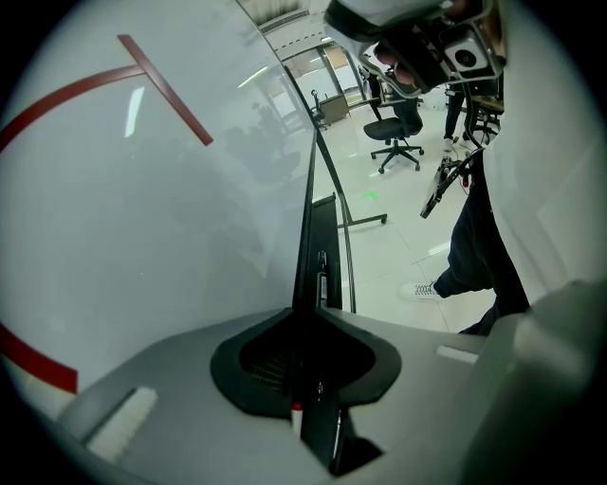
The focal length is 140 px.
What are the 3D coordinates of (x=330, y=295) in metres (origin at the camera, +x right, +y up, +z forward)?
(0.027, -0.057, 0.139)

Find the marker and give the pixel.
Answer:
(296, 415)

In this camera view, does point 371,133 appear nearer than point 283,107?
No

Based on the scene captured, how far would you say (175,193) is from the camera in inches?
2.28

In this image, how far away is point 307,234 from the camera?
7.55 inches

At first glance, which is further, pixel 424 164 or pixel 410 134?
pixel 424 164

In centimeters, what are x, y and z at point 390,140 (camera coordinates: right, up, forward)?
(104.0, 119.9, 136.6)

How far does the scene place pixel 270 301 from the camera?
11.9 cm

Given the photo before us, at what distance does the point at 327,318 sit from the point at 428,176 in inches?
70.74

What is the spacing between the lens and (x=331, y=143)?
2764 millimetres

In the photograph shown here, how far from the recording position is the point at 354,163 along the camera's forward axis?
1.878 meters

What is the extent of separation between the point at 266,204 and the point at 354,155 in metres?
2.439

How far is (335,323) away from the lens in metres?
0.073

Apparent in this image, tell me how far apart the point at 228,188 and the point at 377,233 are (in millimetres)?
1162

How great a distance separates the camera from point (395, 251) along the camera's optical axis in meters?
0.911

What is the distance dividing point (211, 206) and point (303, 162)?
9.91 inches

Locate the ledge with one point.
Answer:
(308,247)

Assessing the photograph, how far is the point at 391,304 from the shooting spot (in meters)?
0.737

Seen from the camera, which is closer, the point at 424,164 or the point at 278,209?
the point at 278,209
